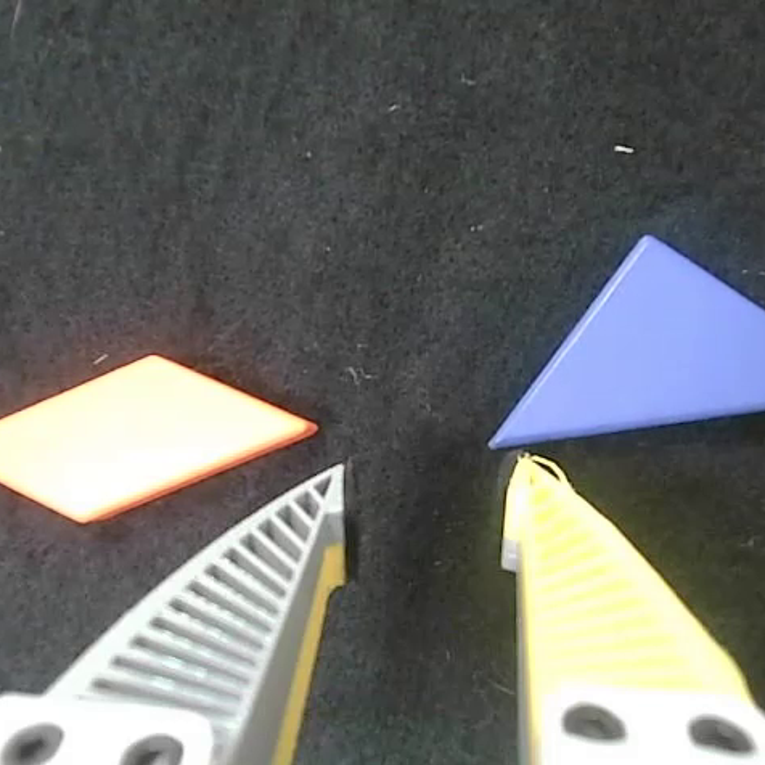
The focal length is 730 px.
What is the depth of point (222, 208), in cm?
15.8
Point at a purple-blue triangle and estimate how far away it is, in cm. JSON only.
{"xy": [669, 346], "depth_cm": 13.0}
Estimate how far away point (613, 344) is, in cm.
13.1
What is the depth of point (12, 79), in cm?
17.0
